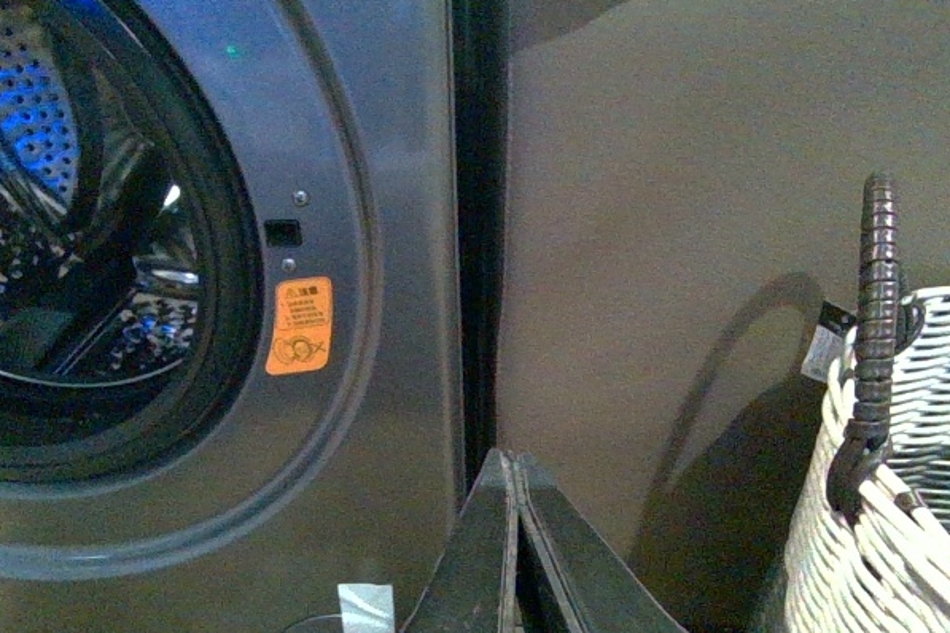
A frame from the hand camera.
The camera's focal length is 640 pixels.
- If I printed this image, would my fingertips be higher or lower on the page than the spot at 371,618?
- Higher.
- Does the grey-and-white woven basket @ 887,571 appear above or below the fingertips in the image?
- Below.
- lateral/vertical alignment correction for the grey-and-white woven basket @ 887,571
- Right 14.4 centimetres, down 11.1 centimetres.
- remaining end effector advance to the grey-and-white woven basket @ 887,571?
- Approximately 6.8 centimetres.
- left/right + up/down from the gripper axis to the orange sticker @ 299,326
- Left 8.8 centimetres, down 11.0 centimetres.
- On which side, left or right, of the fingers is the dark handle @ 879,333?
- Right.
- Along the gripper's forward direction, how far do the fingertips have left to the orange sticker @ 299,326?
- Approximately 23.1 centimetres.
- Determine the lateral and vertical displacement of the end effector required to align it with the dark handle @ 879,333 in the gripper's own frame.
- Right 14.6 centimetres, down 4.4 centimetres.
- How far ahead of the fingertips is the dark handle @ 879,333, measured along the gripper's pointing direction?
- Approximately 11.5 centimetres.
